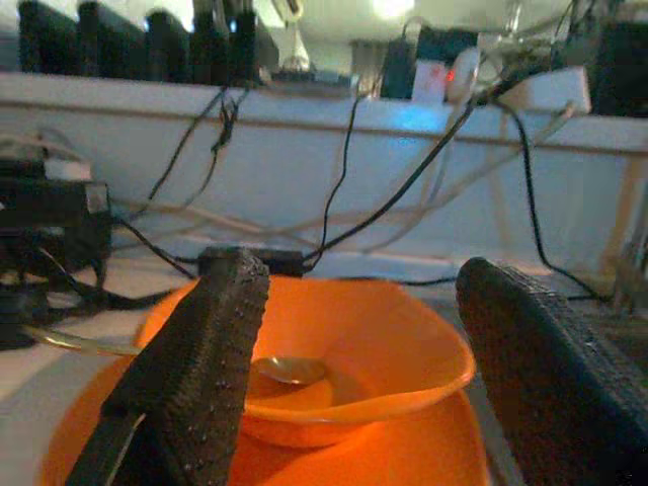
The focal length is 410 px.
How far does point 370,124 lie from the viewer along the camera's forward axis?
20.50 inches

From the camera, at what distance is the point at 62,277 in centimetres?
43.8

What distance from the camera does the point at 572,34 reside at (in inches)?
26.03

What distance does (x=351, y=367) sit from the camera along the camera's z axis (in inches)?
12.30

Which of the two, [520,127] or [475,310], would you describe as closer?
[475,310]

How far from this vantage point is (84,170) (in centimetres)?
52.3

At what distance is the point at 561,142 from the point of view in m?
0.518

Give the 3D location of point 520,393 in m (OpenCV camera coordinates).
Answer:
(0.035, 0.026, 0.072)

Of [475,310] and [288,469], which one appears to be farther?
[288,469]

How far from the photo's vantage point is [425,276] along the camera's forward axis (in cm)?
56.6

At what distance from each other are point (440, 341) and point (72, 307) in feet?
1.163

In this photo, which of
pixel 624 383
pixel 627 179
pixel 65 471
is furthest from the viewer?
pixel 627 179

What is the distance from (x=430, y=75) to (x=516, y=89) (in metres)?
0.119

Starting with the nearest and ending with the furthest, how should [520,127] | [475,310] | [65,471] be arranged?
[475,310]
[65,471]
[520,127]

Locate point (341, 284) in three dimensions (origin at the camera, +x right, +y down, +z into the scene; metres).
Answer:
(0.013, 0.031, 0.361)

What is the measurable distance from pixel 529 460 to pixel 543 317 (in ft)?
0.080

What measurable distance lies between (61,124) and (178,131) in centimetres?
17.9

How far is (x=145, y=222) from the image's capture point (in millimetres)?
580

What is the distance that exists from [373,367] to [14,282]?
402mm

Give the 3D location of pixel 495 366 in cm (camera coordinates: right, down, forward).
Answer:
(3.4, 2.4, 8.3)

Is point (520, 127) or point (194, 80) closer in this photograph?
point (520, 127)

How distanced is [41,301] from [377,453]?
0.324 meters

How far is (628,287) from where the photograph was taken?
1.576 feet
